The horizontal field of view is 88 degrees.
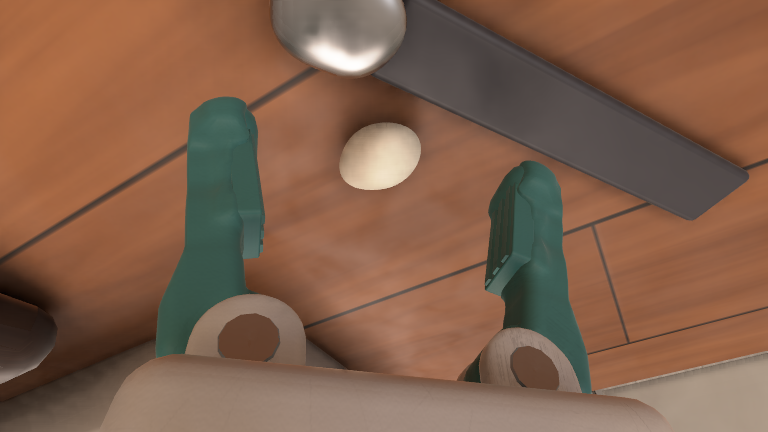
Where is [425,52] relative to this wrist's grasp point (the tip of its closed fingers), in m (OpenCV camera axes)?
(0.013, -0.033, 0.000)

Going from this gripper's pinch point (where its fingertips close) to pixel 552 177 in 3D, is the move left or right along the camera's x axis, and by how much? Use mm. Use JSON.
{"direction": "right", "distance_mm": 49}

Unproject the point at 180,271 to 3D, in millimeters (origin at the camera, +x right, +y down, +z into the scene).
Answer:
(-36, 10, 71)

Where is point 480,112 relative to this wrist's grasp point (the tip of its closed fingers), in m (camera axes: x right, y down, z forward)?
(0.033, -0.018, 0.014)

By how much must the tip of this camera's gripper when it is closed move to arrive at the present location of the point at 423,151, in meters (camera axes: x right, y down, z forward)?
(0.015, -0.007, 0.031)

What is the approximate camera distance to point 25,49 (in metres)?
0.125

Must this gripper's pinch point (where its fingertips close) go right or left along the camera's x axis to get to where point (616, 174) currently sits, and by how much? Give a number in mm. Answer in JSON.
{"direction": "right", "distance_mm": 90}

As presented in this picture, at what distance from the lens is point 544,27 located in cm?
12.3

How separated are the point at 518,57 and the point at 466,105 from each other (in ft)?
0.069

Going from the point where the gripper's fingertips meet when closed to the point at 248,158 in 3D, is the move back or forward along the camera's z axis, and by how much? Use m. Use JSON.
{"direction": "back", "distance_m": 0.027}

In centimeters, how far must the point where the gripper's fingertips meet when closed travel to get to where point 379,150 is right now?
0.8

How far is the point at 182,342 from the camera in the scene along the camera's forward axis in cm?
6.3

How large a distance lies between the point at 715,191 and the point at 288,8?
17.4 cm

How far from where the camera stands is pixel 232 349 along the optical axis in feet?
0.201

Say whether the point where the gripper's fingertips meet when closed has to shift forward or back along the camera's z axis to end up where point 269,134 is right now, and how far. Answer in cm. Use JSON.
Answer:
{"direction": "forward", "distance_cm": 2.5}

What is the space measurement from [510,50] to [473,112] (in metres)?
0.022

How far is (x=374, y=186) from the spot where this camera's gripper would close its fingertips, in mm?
17

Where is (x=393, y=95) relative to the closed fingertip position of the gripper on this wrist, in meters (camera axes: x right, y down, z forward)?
(0.003, -0.024, 0.016)

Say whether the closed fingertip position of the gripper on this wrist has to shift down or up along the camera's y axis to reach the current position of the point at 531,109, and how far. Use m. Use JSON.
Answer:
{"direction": "up", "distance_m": 0.019}

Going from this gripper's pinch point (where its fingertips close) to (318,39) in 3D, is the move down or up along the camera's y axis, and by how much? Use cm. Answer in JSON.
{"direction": "up", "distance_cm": 3.2}
